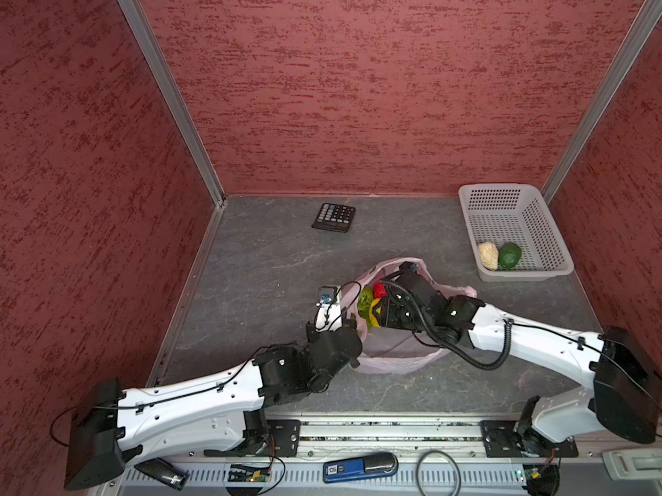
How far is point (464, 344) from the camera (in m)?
0.592
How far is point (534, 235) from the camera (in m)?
1.100
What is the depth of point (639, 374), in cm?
46.4
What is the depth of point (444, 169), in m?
1.182
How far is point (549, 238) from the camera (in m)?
1.036
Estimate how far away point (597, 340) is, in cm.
46.3
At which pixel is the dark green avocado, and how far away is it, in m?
(510, 254), 1.001 m
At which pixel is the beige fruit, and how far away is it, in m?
(488, 253), 1.012 m
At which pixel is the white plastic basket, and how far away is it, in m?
(518, 213), 1.181 m
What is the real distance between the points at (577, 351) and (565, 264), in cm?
56.4
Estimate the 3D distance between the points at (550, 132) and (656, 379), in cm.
81.8
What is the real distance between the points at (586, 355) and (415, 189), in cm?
87.0
